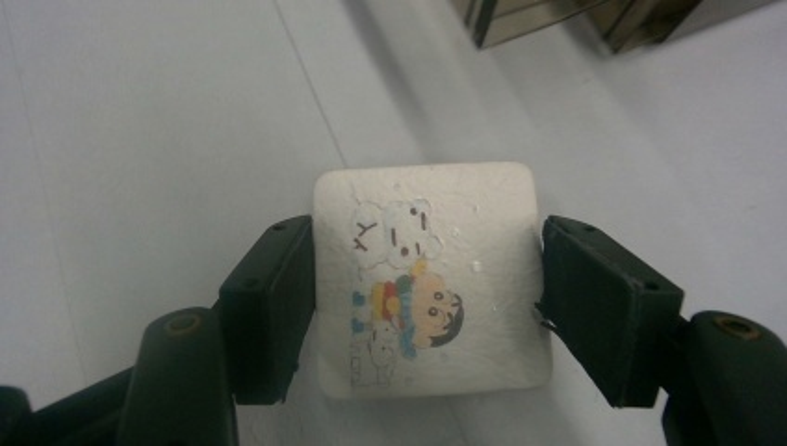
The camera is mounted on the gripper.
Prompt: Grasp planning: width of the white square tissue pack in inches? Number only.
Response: 1.9

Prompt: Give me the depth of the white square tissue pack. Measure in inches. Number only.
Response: 3.4

